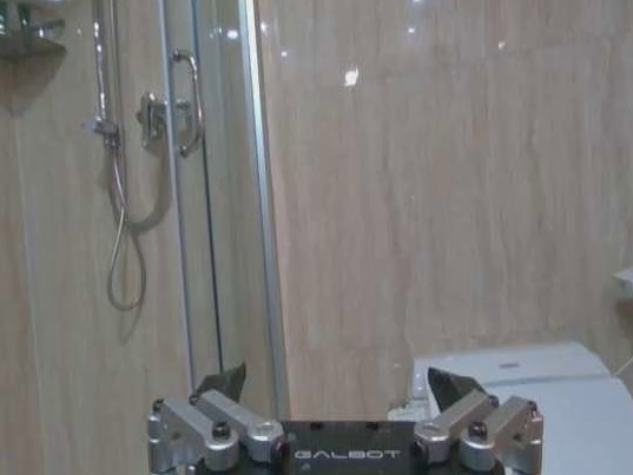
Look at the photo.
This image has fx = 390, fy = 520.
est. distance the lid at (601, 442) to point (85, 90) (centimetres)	152.6
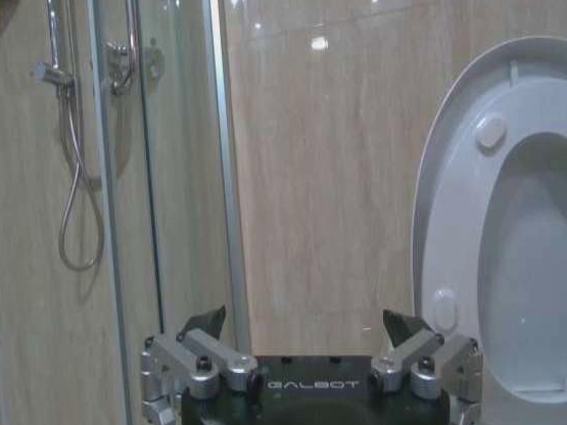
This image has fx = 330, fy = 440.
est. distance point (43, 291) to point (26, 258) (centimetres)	9.9
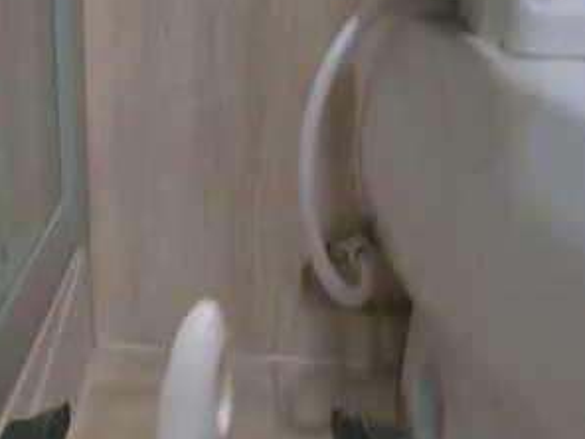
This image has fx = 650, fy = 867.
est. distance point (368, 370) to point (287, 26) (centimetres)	37.5
